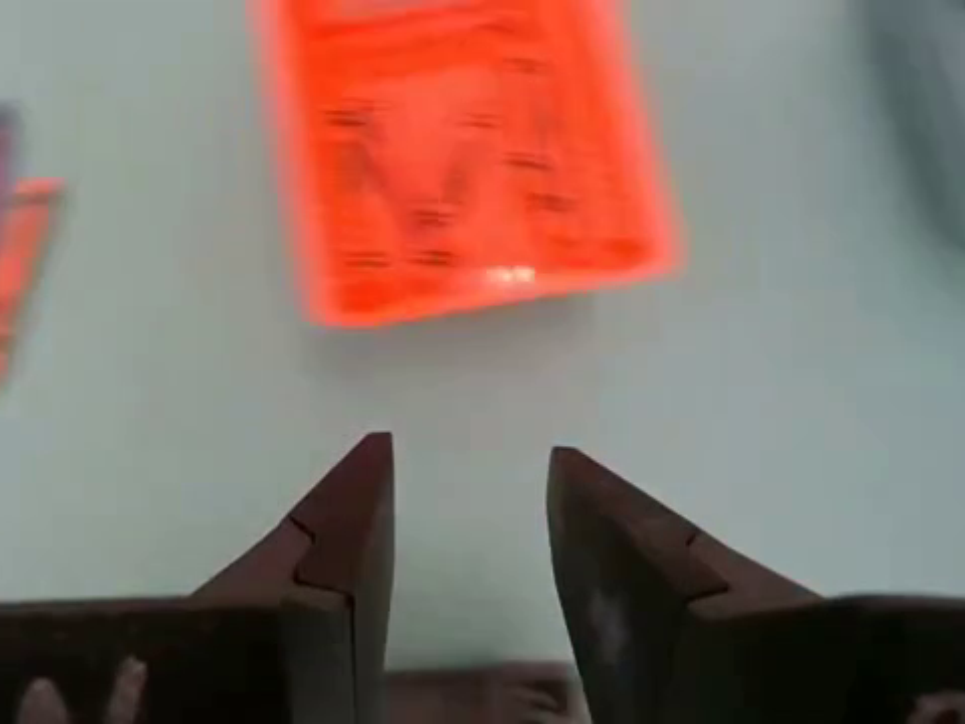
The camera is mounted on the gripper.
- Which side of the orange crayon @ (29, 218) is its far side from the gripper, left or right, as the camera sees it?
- Left.
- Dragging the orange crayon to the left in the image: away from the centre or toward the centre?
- Away from the centre.
